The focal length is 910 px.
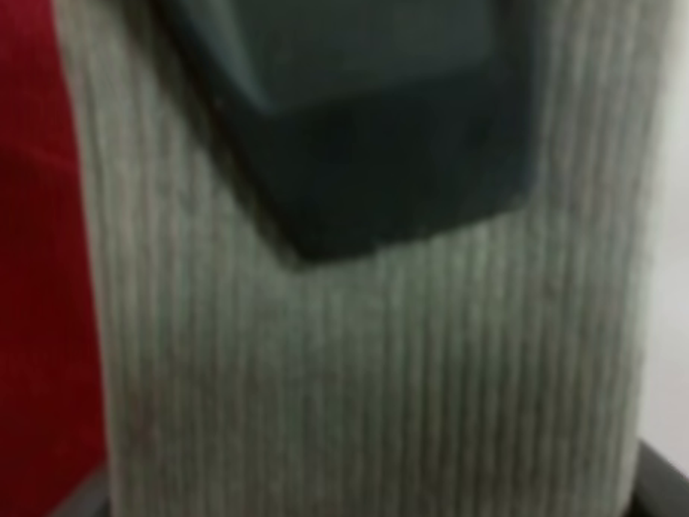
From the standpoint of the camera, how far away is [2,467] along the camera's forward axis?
31.0 cm

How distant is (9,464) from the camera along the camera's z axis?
31.2 centimetres

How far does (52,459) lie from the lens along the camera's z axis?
12.61 inches

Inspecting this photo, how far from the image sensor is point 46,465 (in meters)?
0.32

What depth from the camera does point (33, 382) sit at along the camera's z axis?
1.102 feet

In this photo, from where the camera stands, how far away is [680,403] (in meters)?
0.38

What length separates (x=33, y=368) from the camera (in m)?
0.34
